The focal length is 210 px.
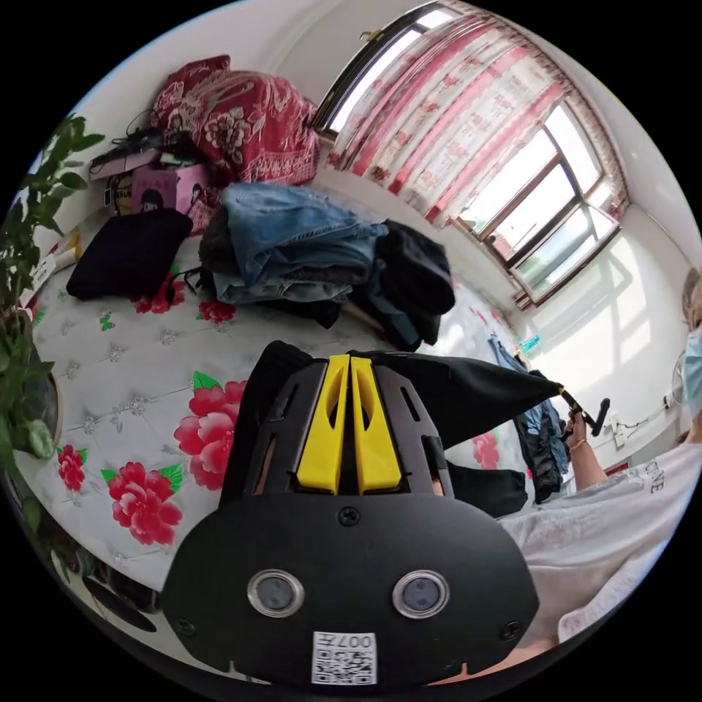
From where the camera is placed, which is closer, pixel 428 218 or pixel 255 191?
pixel 255 191

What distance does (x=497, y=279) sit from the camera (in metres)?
1.69

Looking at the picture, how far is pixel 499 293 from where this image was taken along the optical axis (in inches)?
71.55

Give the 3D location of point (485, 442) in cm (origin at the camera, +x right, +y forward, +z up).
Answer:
(44.1, 56.4, -28.4)

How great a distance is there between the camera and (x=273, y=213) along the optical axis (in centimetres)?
24.7

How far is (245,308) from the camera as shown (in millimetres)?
386

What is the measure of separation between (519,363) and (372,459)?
1.60 m

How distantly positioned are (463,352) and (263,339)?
790 mm

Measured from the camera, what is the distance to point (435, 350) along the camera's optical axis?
68.8 centimetres

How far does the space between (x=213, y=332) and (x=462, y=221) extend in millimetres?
1951

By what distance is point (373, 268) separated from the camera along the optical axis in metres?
0.41

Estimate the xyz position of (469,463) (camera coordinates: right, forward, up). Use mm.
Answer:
(328, 476, -300)

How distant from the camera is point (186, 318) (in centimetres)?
30.5

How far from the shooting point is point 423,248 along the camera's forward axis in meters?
0.48

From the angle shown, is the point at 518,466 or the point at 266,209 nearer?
the point at 266,209

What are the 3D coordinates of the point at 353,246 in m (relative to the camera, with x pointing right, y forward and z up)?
(0.001, 0.338, 0.197)

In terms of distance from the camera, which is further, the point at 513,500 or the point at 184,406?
the point at 513,500

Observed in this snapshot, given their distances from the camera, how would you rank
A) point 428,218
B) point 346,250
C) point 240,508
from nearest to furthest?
point 240,508 → point 346,250 → point 428,218

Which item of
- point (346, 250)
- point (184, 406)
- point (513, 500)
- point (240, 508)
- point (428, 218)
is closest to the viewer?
point (240, 508)

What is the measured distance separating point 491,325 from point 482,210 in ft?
3.48

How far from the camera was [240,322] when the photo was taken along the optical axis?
14.37 inches

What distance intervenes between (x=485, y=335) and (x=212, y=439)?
1399 mm

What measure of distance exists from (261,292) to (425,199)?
1.42 metres
